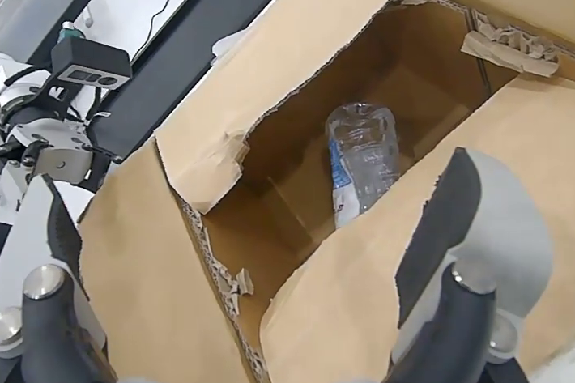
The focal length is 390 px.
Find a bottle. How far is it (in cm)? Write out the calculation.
Pixel: (362, 131)
Edges: (331, 166), (398, 160)
Size in pixels = sqrt((398 - 331)**2 + (166 - 160)**2) = 67 px
Actual size ~ 6.1 cm
Distance from the camera = focal length * actual size / size in pixels = 390 * 6.1 / 67 = 35.5 cm
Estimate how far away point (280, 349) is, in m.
0.222
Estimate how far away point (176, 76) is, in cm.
102.8
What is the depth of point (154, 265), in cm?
29.3
